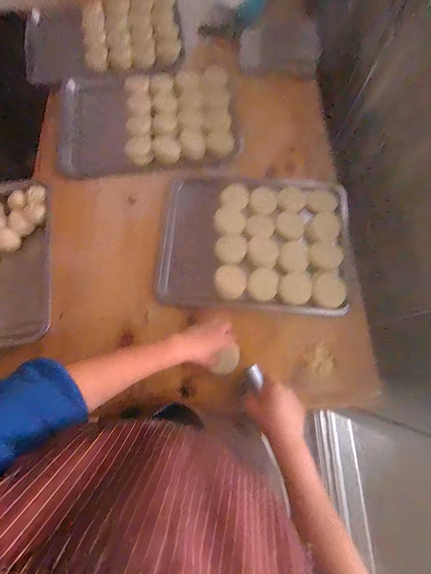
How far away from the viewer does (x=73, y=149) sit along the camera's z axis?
2.260 ft

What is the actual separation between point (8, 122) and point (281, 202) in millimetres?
958

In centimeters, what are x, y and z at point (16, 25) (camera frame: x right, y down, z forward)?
(-61.3, -80.8, 79.8)

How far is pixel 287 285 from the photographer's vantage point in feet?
1.85

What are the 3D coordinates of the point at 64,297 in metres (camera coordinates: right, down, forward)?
(-0.339, 0.023, 0.581)

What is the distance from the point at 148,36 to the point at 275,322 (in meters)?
0.91

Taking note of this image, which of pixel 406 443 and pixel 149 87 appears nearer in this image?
pixel 149 87

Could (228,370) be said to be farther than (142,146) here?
No

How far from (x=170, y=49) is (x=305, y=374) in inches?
38.08

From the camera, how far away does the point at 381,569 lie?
1018mm

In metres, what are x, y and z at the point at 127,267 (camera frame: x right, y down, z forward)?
(-0.204, -0.046, 0.596)

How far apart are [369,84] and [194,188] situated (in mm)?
586

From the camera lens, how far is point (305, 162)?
71.1cm

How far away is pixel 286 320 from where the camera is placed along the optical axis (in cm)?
55.2

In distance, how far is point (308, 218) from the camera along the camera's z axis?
0.63 m

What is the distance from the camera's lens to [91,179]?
2.169 ft

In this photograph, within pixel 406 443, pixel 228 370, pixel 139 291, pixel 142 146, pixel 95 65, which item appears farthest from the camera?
pixel 406 443

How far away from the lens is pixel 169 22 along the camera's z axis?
2.638 ft

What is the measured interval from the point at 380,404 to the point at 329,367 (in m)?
0.61

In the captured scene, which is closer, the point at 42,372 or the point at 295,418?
the point at 42,372

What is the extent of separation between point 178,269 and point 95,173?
34.7cm

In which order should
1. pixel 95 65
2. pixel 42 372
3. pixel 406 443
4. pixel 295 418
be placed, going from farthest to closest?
pixel 406 443 > pixel 95 65 > pixel 295 418 > pixel 42 372

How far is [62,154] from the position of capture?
0.68m
